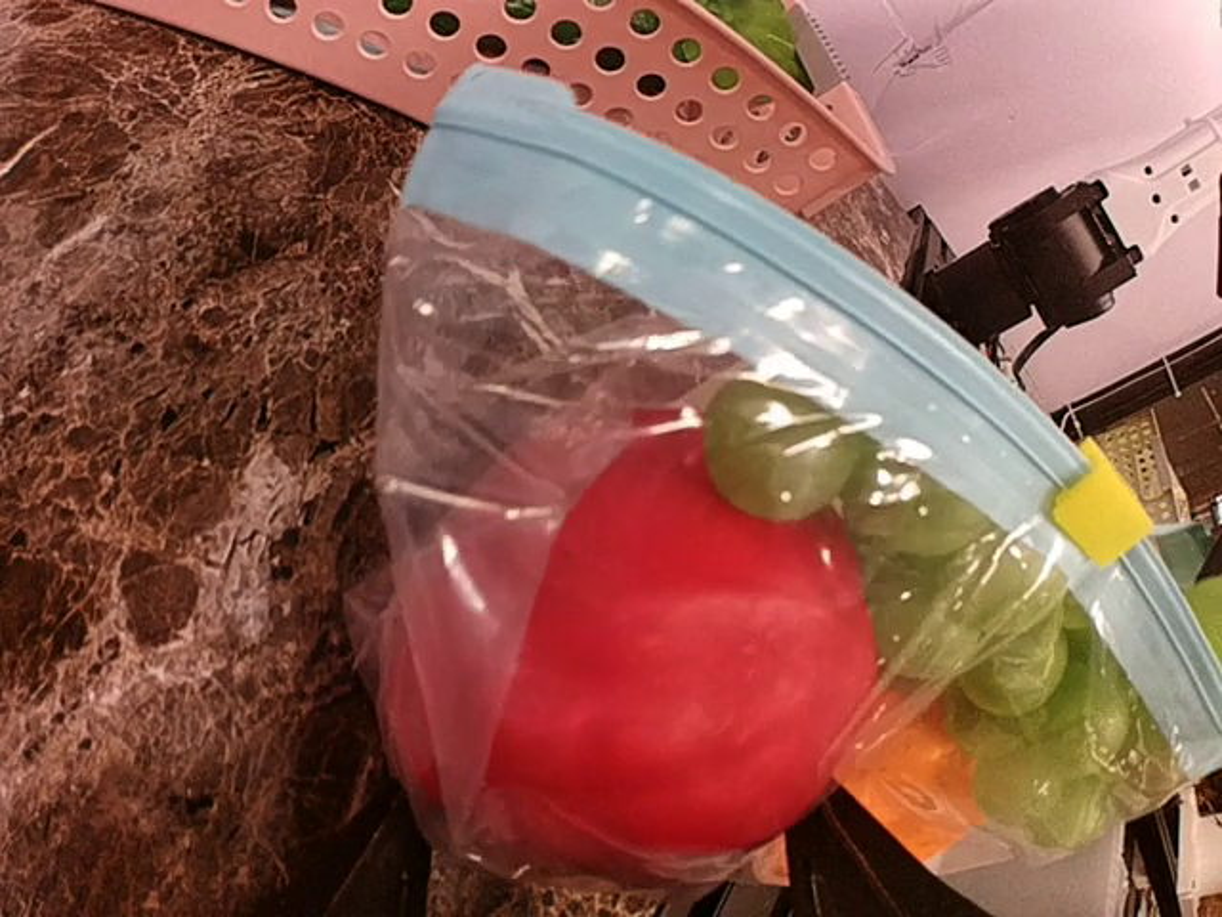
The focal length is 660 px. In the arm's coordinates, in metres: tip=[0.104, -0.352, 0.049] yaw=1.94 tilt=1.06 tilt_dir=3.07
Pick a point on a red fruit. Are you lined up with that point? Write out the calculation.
Red fruit: pixel (684, 679)
Going straight down, the gripper lands at: (610, 808)
Offset right in the image ≈ -0.015 m (measured in the arm's xy plane; from this camera angle, the point appears right of the landing spot)
Offset up in the image ≈ 0.016 m
Image right, in the arm's axes = (cos(yaw), sin(yaw)) = (cos(1.94), sin(1.94)) = (-0.361, 0.933)
Image up, in the arm's axes = (-sin(yaw), cos(yaw)) = (-0.933, -0.361)
Move = offset right × image right + offset up × image up = -0.015 × (-0.361, 0.933) + 0.016 × (-0.933, -0.361) = (-0.010, -0.020) m
New position = tip + move = (0.104, -0.352) + (-0.010, -0.020) = (0.094, -0.372) m
Distance to move = √((-0.010)² + (-0.020)²) = 0.022 m
Lined up (within 0.02 m)? 0.022 ≥ 0.02, so no
